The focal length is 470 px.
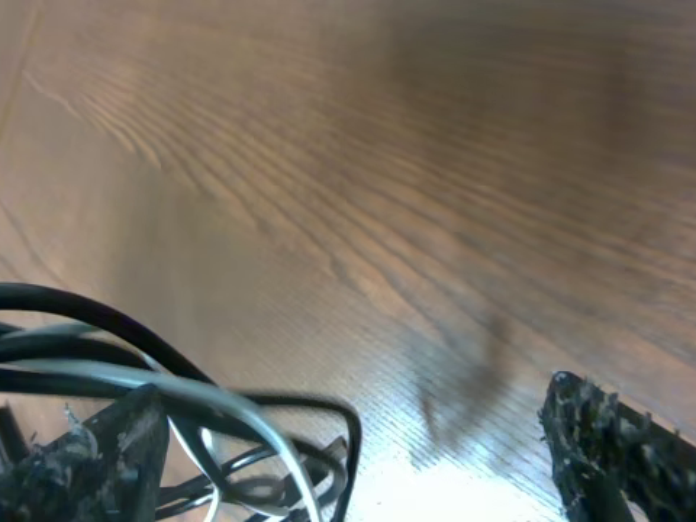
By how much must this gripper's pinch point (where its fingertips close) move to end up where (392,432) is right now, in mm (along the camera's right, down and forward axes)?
(27, 65, 178)

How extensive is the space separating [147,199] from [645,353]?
43.3cm

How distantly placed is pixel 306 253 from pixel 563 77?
0.616 ft

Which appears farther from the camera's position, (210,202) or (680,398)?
(210,202)

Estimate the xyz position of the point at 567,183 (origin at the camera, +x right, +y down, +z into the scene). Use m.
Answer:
(0.109, -0.038, 0.233)

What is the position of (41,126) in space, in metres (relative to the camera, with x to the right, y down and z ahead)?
(-0.442, -0.194, 0.667)

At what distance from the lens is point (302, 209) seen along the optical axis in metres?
0.338

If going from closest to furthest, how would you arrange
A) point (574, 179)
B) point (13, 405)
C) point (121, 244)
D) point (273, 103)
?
point (574, 179) → point (273, 103) → point (121, 244) → point (13, 405)

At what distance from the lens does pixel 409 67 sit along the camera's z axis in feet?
0.976

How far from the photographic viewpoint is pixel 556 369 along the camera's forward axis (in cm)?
22.6

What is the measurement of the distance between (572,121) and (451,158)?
2.56 inches

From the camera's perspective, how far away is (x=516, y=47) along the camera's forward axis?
25.7cm

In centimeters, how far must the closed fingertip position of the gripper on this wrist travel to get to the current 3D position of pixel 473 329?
17.2

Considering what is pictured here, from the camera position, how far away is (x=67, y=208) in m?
0.577

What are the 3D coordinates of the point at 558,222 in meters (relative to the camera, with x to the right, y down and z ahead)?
(0.104, -0.019, 0.233)

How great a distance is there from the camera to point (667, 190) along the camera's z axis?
0.682 feet

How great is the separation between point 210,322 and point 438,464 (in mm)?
214

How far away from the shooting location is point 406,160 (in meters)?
0.290

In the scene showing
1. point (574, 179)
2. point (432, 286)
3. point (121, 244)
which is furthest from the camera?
point (121, 244)

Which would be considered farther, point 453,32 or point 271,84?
point 271,84

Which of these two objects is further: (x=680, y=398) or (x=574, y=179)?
(x=574, y=179)

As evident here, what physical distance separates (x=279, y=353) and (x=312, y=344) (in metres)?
0.032

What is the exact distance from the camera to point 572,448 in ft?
0.294

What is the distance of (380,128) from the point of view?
1.003ft

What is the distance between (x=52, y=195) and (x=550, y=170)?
61.6cm

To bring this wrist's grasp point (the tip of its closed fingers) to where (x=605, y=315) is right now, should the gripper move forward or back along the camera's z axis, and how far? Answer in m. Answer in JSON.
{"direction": "forward", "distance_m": 0.121}

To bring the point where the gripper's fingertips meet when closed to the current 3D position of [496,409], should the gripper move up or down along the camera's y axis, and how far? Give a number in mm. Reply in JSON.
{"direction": "down", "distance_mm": 41}
